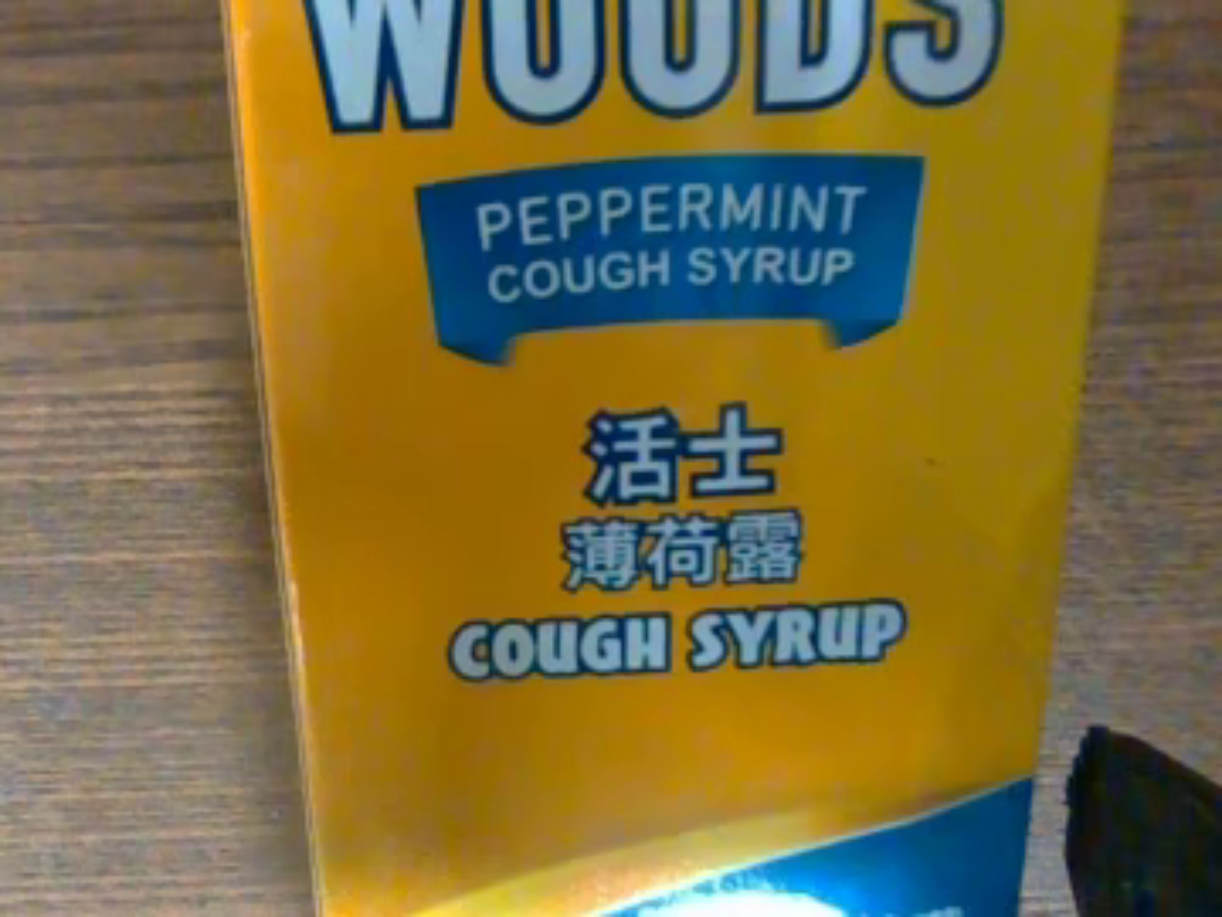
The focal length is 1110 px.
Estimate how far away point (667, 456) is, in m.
0.071
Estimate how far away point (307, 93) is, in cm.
6.5
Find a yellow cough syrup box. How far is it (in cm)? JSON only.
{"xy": [677, 56], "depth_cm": 6.4}
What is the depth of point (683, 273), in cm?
6.7
